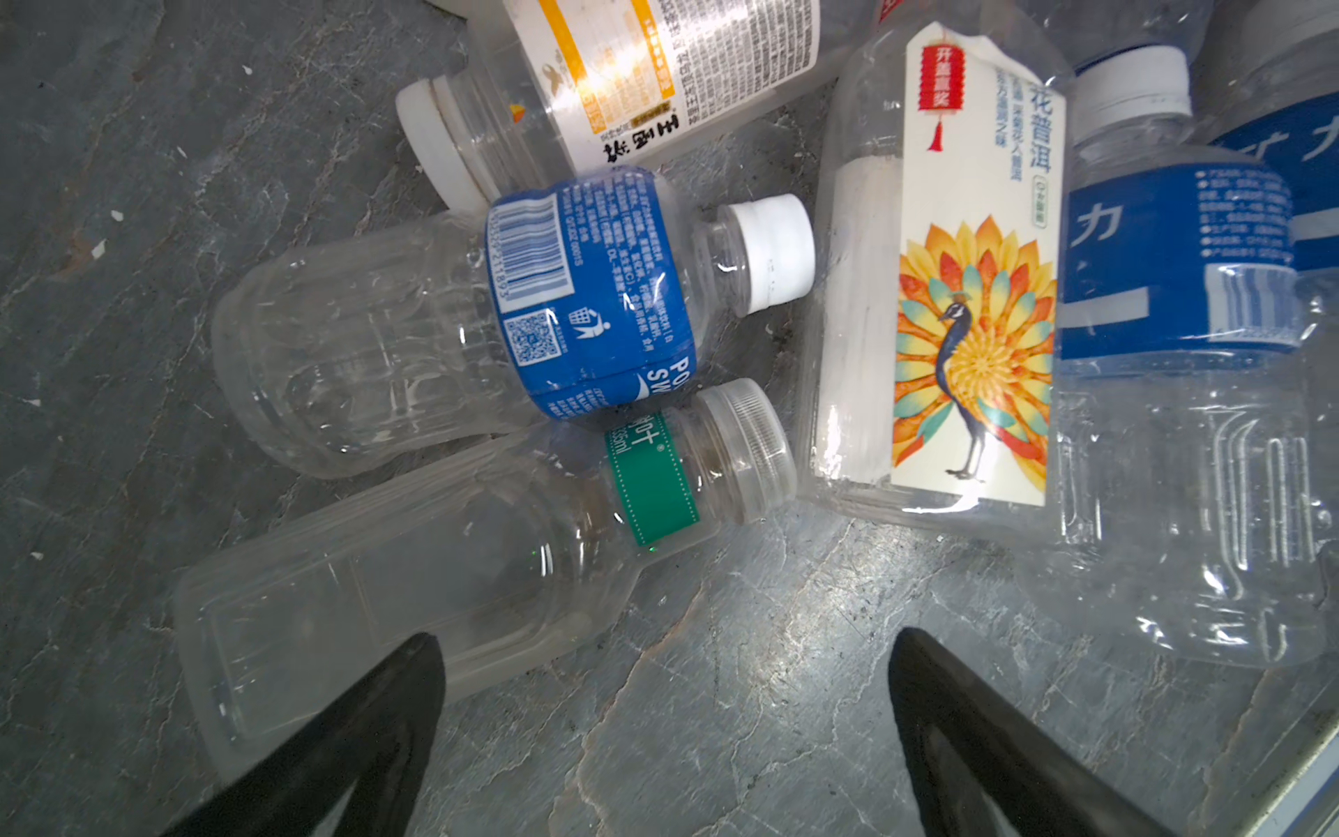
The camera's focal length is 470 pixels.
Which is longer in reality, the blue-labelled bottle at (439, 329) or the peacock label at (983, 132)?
the blue-labelled bottle

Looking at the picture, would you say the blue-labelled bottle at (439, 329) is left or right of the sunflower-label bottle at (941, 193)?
left

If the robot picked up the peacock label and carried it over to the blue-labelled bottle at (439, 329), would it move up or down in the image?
down

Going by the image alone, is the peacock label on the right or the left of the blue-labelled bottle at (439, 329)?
right

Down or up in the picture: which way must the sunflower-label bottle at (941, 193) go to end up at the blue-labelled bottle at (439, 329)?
down

